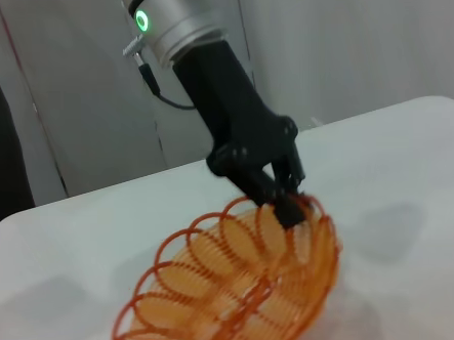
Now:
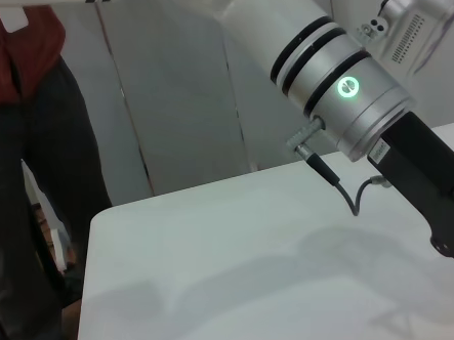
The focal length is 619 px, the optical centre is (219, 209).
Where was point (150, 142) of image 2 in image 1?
[66, 154]
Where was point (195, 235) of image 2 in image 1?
[106, 233]
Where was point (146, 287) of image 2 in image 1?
[54, 288]
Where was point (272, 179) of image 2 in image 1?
[184, 176]
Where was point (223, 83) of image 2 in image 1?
[140, 92]
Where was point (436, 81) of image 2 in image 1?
[342, 81]
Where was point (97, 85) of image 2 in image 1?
[8, 96]
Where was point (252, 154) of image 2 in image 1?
[173, 162]
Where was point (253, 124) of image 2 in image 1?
[172, 132]
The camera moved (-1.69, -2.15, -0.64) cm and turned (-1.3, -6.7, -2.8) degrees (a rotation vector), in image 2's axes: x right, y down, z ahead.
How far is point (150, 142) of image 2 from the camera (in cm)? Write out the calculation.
Match in image 1: (66, 154)
Lens distortion: small
With the camera's turn undone = (66, 154) rotated by (1.3, 6.7, 2.8) degrees = (144, 136)
Shift in x = 144 - 150 = -6 px, too small to triangulate
Depth by eye ≈ 219.6 cm
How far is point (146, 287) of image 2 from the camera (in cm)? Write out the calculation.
Match in image 1: (54, 288)
Lens distortion: small
With the camera's turn undone = (54, 288) rotated by (1.3, 6.7, 2.8) degrees = (127, 266)
Shift in y = 266 - 287 = -21 px
Pixels from centre = 266 - 209 = 57 px
Depth = (focal length × move down - pixels from centre × move ahead) / shift = (619 × (-2.15) - 57 × (-0.64)) / (-21) = (-1330.85 - (-36.48)) / (-21) = -1294.37 / (-21) = 61.6 cm
